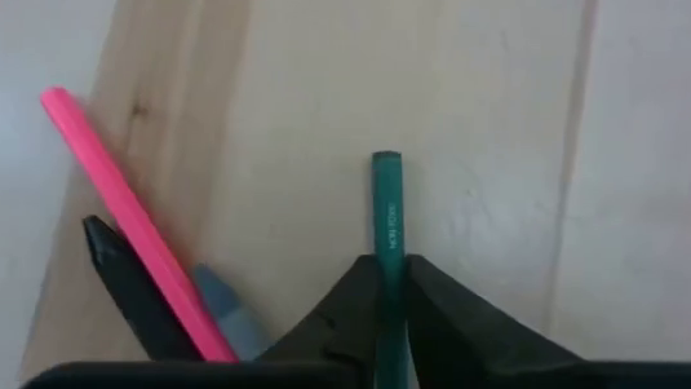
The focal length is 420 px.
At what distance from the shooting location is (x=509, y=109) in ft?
0.328

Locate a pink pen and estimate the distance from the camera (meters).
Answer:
(147, 241), 0.092 meters

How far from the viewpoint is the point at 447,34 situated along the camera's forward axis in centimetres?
10.1

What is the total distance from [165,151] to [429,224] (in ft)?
0.209

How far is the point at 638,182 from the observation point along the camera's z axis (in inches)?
3.92

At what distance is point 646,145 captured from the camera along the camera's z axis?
10.0 centimetres

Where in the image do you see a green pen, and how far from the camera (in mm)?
[388, 213], 95 mm

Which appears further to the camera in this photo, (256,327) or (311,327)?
(256,327)

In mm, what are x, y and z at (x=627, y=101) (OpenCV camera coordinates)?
(68, -23, 101)

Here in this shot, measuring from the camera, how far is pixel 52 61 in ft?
0.324

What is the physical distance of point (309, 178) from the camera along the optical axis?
0.098m

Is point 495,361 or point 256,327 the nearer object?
point 495,361

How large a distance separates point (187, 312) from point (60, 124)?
5.0 centimetres

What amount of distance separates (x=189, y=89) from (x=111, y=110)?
0.061 ft

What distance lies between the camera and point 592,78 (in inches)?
3.97

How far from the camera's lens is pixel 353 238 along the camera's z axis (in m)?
0.097

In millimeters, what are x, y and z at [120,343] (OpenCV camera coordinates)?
(-51, 34, 95)

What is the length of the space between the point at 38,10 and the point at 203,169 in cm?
5.4

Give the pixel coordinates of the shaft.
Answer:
(388, 242)
